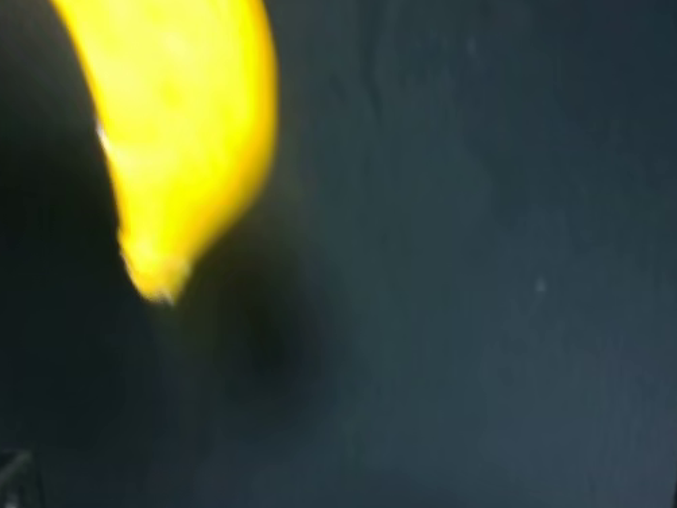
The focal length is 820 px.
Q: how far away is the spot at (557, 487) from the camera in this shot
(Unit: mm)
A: The distance from the camera to the spot at (557, 487) comes out to 387mm.
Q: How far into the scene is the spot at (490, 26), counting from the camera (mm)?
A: The spot at (490, 26) is at a depth of 345mm.
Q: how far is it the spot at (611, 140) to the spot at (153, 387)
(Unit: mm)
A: Straight-line distance, the spot at (611, 140) to the spot at (153, 387): 224mm.
